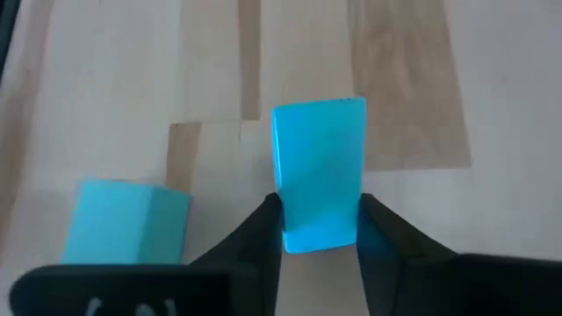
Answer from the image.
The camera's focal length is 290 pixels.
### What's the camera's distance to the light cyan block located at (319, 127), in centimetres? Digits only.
8.9

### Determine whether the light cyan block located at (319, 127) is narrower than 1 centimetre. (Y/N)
N

